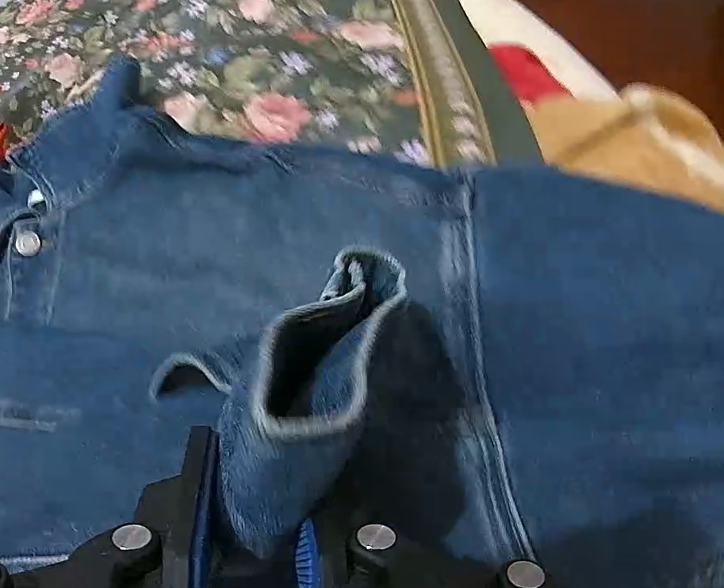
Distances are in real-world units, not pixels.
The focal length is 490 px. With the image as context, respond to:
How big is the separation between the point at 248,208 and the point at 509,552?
0.661 ft

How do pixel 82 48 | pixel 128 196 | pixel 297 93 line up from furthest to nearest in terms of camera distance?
1. pixel 82 48
2. pixel 297 93
3. pixel 128 196

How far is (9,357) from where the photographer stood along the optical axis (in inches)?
8.62

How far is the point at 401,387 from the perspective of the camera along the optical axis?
177mm

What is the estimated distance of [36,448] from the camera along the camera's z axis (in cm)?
17.5

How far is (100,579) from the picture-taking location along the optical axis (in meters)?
0.055

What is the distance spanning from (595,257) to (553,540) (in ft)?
0.374

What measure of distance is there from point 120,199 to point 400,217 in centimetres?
16.5

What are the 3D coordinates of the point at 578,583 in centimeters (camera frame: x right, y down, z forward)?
(7.8, 9.1, 13.1)

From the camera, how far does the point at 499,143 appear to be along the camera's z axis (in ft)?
0.840

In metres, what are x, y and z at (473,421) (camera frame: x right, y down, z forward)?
(0.042, 0.045, 0.171)

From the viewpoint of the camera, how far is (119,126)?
0.261 m

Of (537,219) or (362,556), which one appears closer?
(362,556)

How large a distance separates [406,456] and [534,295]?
83mm

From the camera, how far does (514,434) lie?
0.165 metres

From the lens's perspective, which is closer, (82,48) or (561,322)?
(561,322)

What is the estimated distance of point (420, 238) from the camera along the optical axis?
0.223 meters

